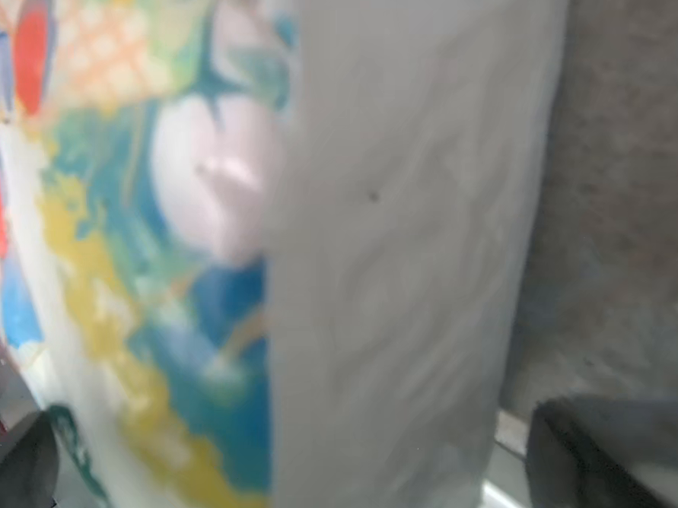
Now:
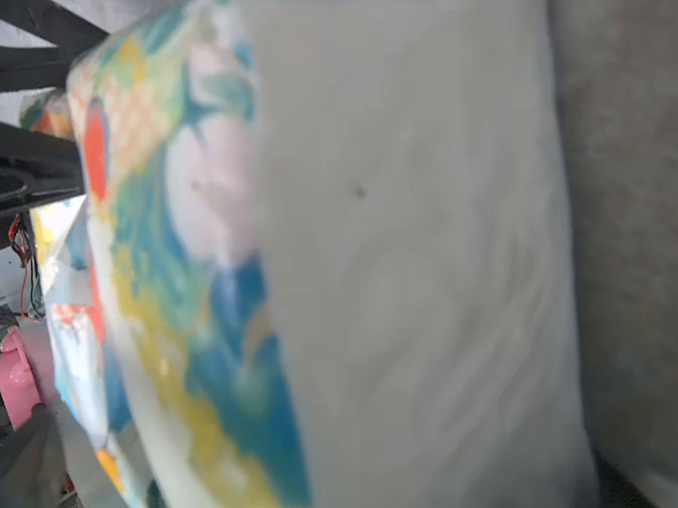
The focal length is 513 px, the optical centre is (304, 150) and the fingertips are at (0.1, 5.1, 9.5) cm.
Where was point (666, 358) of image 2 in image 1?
[623, 247]
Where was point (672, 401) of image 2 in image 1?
[625, 291]
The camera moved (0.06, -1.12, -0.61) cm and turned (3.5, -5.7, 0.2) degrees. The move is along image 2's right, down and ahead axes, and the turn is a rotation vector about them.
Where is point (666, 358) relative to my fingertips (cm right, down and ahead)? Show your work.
Same point in image 1: (623, 247)
Lens distortion: small, but non-square pixels can throw off triangulation
Estimated depth ≈ 7.7 cm
Right of the camera ≈ 5.5 cm
Down from the camera ≈ 2.9 cm
From the fingertips = (right, down, depth) − fingertips = (5.5, 2.9, 7.7) − (0.1, 5.1, 9.5) = (5.4, -2.2, -1.8) cm
Between the fingers? no
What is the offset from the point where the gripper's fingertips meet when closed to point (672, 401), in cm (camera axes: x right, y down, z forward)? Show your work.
Same point in image 1: (625, 291)
Lens distortion: small, but non-square pixels can throw off triangulation
Estimated depth ≈ 7.8 cm
Right of the camera ≈ 5.6 cm
Down from the camera ≈ 3.6 cm
From the fingertips = (right, down, depth) − fingertips = (5.6, 3.6, 7.8) − (0.1, 5.1, 9.5) = (5.5, -1.5, -1.7) cm
Between the fingers? no
